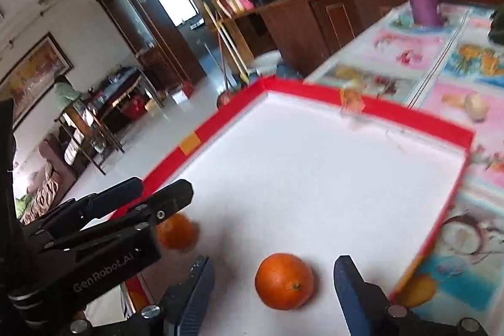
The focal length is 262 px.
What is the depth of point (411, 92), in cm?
24.6
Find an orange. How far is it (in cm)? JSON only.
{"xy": [284, 281], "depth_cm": 13.3}
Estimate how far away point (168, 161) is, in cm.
28.1
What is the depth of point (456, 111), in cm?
20.2
